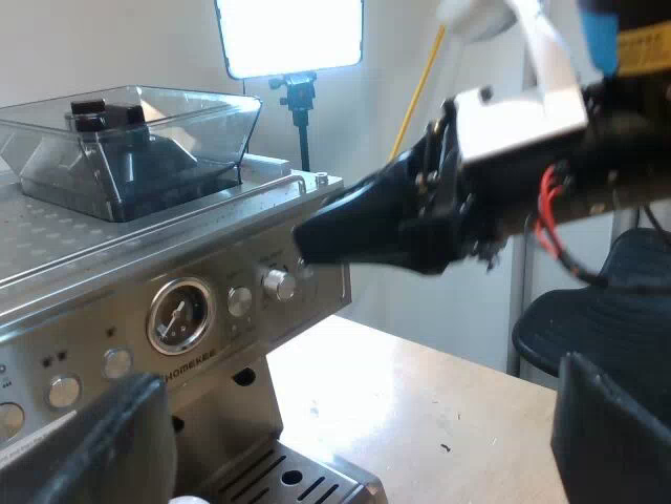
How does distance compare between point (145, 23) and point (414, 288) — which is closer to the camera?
point (145, 23)

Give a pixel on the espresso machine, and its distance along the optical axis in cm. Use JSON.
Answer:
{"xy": [63, 263], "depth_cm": 32.7}

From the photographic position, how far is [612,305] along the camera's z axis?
1.289m

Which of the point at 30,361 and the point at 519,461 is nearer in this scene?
the point at 30,361

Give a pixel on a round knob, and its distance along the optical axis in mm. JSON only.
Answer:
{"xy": [278, 284], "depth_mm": 407}

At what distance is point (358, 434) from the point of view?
695 millimetres

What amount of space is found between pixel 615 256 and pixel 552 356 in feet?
0.954

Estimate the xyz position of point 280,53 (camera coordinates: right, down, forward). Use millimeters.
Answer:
(-116, -392, 1165)

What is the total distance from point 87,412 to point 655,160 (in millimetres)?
231

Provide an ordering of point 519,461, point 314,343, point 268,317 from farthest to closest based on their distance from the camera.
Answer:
point 314,343, point 519,461, point 268,317

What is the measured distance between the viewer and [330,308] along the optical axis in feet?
1.535

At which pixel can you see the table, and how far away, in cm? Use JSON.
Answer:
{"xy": [440, 410], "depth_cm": 72.7}

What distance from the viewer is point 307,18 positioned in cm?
116.5

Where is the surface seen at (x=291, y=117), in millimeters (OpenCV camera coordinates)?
(-115, -333, 1405)

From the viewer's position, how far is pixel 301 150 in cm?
137.8

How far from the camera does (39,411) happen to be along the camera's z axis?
30.5 cm

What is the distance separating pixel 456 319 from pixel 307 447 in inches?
40.94

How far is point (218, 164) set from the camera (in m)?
0.435

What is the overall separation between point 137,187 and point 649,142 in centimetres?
28.3

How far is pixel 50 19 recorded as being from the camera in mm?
1075

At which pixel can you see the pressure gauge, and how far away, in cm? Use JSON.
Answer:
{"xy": [180, 315], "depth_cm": 36.3}
